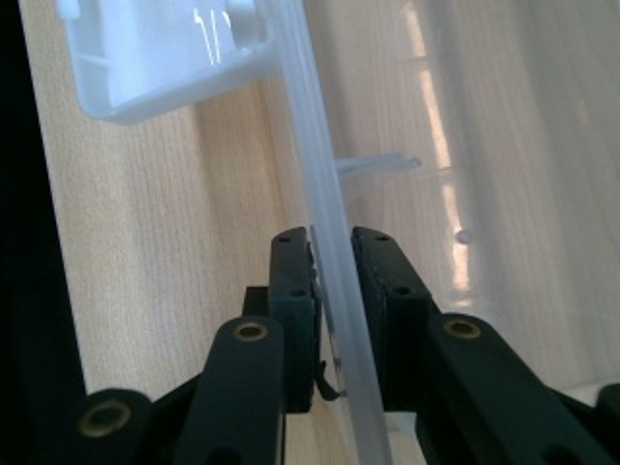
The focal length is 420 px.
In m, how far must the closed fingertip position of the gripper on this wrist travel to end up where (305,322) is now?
0.043

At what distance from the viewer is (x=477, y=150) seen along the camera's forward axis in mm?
178

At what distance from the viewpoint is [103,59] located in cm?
9.6

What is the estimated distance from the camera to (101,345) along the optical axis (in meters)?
0.155

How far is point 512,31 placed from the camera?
0.183 metres

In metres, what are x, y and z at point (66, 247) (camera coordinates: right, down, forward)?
(-0.092, 0.005, 0.154)

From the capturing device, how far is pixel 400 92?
0.574ft

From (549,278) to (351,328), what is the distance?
149 mm

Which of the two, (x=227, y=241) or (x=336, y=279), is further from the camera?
(x=227, y=241)

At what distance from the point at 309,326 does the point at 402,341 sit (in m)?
0.016

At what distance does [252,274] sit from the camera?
164 mm

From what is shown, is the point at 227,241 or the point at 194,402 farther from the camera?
the point at 227,241

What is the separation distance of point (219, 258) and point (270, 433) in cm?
12.0

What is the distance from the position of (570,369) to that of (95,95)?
201 mm

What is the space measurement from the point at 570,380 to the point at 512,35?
148 mm

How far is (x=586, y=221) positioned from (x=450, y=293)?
0.068 metres

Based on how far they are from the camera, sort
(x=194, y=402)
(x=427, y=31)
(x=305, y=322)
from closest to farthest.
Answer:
(x=194, y=402) < (x=305, y=322) < (x=427, y=31)

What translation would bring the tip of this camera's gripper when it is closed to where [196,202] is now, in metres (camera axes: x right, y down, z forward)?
(-0.048, -0.018, 0.049)

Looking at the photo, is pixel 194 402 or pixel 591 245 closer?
pixel 194 402

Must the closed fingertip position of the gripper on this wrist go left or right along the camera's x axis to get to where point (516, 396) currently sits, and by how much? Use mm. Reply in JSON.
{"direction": "right", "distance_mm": 21}

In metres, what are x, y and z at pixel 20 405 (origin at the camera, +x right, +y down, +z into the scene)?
(-0.121, 0.072, 0.170)

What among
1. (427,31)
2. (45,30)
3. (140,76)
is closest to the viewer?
(140,76)

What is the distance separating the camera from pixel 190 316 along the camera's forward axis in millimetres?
160

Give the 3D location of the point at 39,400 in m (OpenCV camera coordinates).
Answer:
(-0.114, 0.071, 0.172)

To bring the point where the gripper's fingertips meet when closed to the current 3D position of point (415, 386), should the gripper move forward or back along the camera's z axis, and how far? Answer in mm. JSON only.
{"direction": "back", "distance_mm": 41}

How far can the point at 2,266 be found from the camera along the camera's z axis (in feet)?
0.524

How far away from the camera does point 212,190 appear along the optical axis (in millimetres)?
163
